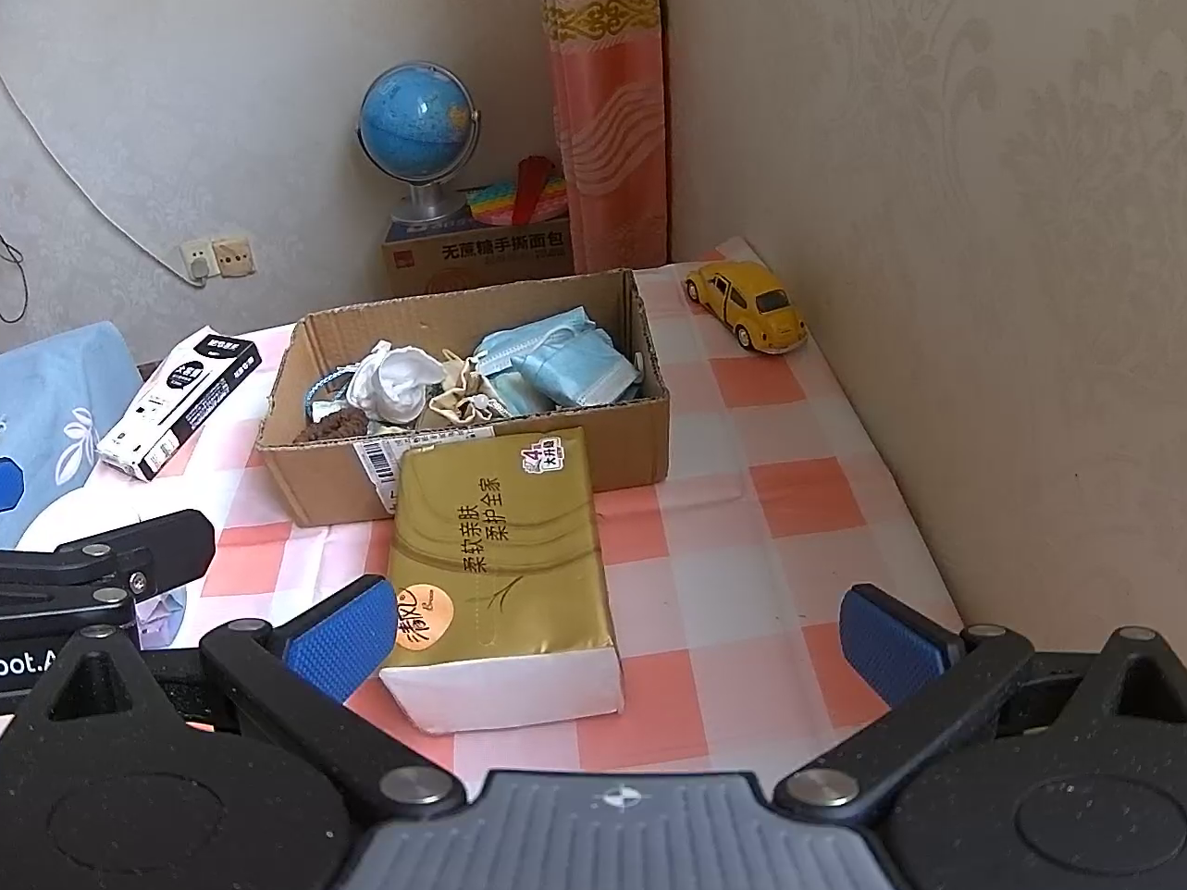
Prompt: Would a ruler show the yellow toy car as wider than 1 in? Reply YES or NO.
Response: YES

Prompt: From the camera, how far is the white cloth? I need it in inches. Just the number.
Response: 14.2

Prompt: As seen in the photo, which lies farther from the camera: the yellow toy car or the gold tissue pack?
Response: yellow toy car

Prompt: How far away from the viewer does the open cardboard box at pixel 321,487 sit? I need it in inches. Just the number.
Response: 14.0

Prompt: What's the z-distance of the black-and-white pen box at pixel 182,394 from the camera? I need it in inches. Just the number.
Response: 18.4

